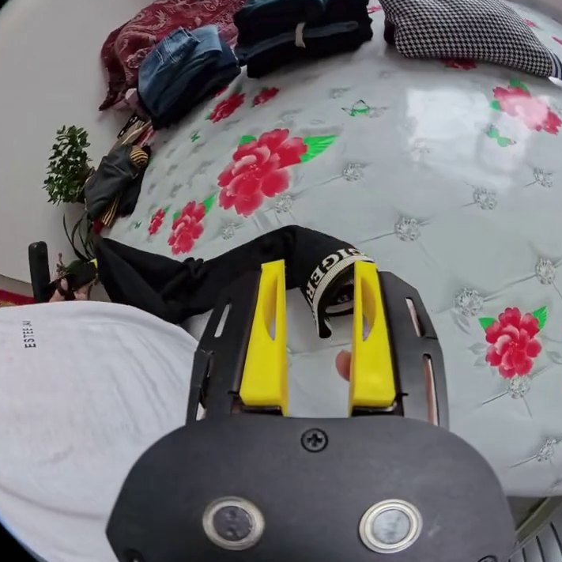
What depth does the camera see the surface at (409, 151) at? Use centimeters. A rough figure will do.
26
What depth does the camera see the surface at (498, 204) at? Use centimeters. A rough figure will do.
18
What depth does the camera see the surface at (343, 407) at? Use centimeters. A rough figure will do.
24
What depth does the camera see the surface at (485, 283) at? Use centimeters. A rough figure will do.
18
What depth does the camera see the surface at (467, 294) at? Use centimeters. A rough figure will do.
19
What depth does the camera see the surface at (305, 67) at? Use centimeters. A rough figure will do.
43
